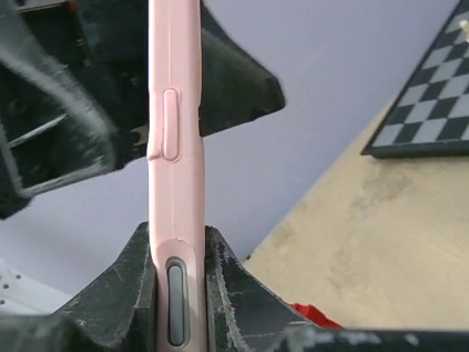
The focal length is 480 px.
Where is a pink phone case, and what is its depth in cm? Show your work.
Pixel: (176, 149)
Endpoints: (150, 194), (203, 193)
Span in pixels = √((203 - 150)² + (194 - 193)²) = 53 px
Physical span ≈ 1.2 cm
Distance from the camera = focal length · physical span / span in pixels = 480 · 1.2 / 53 = 10.9 cm
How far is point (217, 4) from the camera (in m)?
0.740
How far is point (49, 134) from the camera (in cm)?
19.9
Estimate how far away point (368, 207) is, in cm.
62.4
